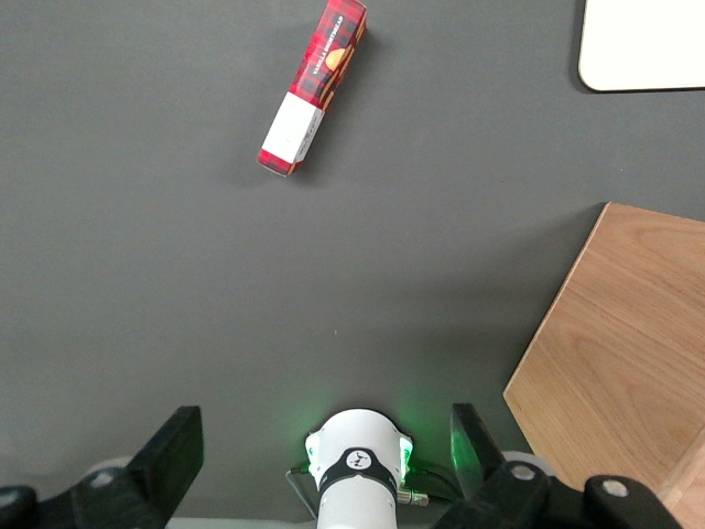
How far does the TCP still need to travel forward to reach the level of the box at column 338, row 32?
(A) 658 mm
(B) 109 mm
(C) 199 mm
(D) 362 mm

D

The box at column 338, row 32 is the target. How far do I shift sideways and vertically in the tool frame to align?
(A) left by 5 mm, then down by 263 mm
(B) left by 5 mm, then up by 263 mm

B

